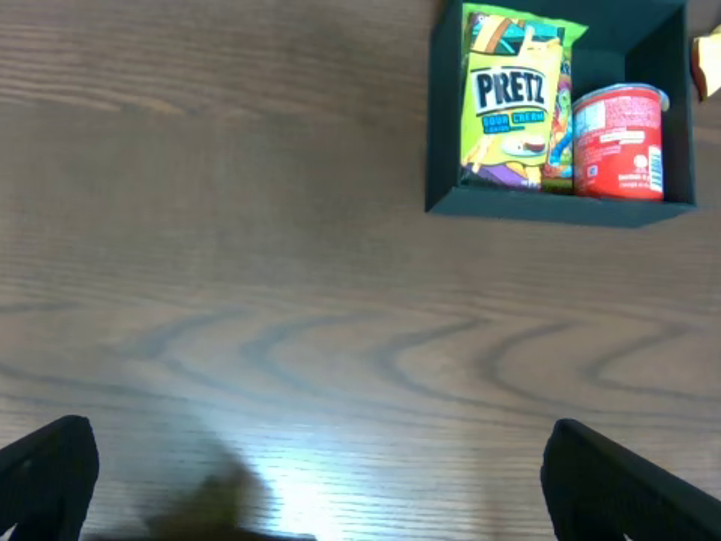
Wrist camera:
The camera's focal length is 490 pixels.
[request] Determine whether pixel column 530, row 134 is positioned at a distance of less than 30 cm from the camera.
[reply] no
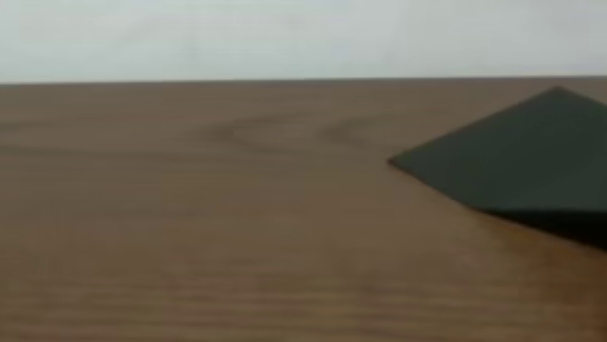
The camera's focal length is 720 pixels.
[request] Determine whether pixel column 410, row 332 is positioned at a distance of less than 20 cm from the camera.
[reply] no
